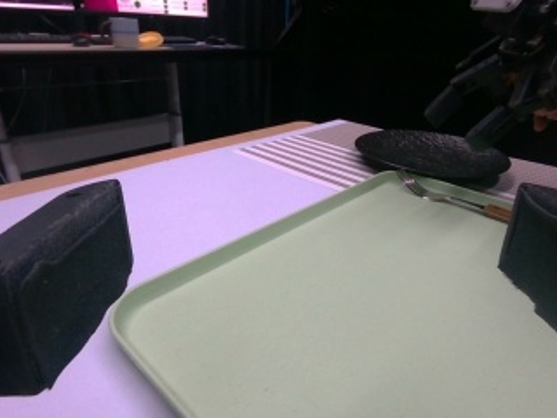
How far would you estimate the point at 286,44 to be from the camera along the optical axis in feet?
4.88

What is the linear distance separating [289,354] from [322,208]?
0.19 metres

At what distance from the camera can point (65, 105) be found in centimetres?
160.2

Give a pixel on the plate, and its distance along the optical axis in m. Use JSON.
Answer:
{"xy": [432, 155], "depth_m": 0.544}

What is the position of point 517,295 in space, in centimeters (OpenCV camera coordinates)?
(17.7, 6.4, 27.3)

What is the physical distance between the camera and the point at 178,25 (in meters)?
1.62

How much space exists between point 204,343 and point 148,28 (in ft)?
5.43

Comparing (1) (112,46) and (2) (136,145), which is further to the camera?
(2) (136,145)

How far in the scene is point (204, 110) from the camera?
1881 mm

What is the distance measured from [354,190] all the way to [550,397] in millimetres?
265

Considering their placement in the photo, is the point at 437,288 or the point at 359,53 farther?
the point at 359,53

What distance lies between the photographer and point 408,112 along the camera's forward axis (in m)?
1.04

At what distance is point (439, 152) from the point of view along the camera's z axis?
21.74 inches

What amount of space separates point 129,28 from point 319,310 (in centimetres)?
127.9

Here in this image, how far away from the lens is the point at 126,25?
1224 millimetres

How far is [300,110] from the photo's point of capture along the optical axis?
1.35 metres

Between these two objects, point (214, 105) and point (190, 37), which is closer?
point (190, 37)

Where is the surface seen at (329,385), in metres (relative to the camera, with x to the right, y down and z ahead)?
(0.028, 0.095, 0.201)
